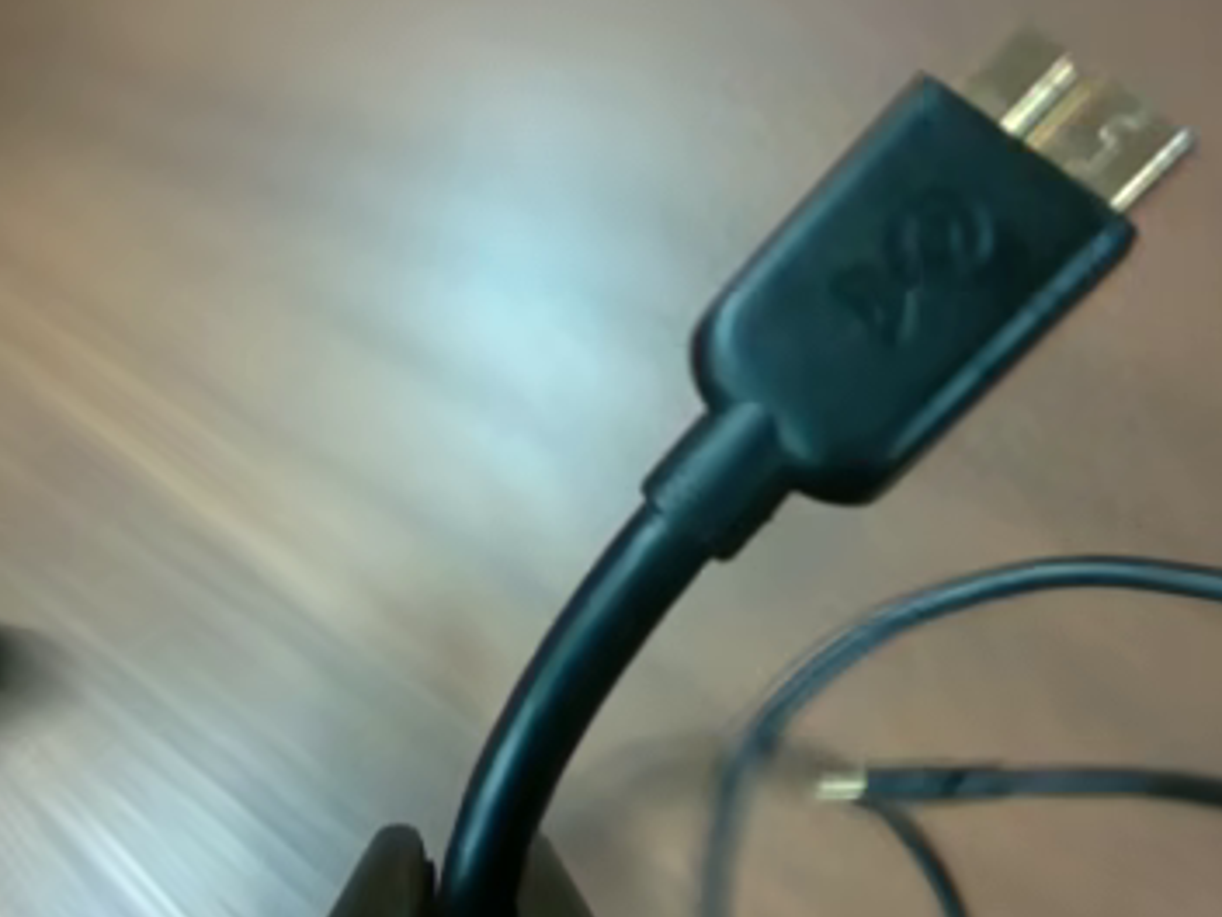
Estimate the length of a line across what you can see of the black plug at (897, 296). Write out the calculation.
Real size: about 1.6 cm
Edge pixels: (803, 202), (987, 387)
Size in the image = sqrt((987 - 803)^2 + (387 - 202)^2) = 261 px
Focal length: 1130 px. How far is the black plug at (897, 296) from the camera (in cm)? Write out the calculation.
Depth = focal length * real size / size in the image = 1130 * 1.6 / 261 = 6.9 cm
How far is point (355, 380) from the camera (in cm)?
43.4
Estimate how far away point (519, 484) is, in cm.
39.3
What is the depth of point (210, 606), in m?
0.45
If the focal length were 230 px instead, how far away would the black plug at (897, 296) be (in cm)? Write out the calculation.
Depth = focal length * real size / size in the image = 230 * 1.6 / 261 = 1.4 cm
